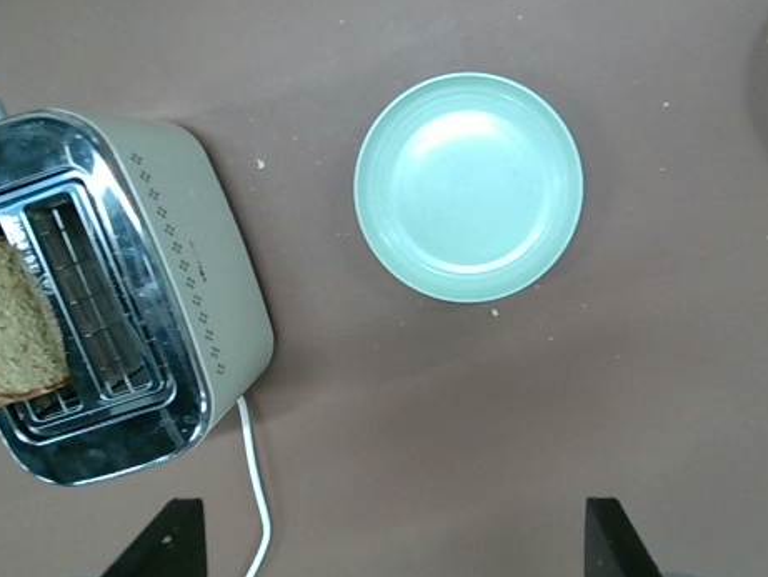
Suppose two grippers wait at opposite side edges of the image. Which one, left or right, has the longer reach to the toaster?

right

If the camera pans right, does the toaster leave the frame later or earlier than whatever is at the centre right now?

earlier

